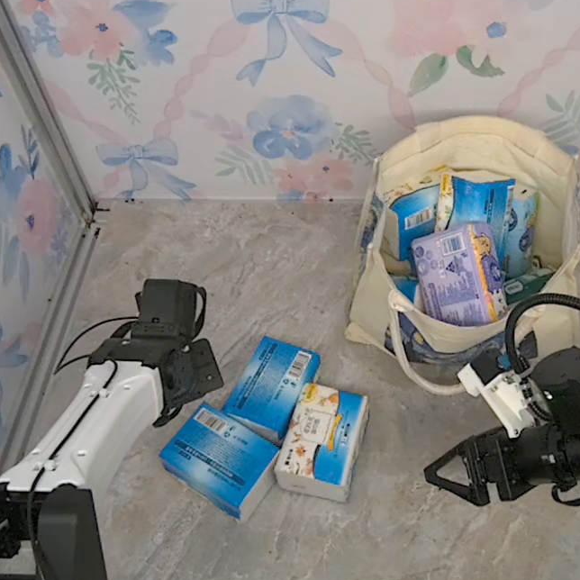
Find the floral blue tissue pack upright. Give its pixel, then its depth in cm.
(521, 208), 95.2 cm
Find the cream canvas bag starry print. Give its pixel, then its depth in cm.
(470, 244), 83.4 cm
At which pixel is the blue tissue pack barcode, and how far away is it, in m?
(473, 202), 0.896 m
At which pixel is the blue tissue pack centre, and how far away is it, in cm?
(266, 398), 91.0 cm
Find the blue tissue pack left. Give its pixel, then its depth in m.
(230, 460), 0.853 m
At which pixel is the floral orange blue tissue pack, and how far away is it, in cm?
(324, 437), 87.5 cm
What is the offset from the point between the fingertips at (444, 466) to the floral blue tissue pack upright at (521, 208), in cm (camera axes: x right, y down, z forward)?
13.1, -30.8, 20.0
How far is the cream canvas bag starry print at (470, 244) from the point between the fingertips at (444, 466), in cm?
26.8
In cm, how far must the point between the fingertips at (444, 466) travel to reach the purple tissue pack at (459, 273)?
23.7
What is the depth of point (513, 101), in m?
1.11
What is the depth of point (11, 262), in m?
1.04
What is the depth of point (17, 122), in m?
1.06
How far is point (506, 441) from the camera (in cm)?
67.3
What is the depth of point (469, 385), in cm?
71.7
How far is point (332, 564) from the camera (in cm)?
84.3
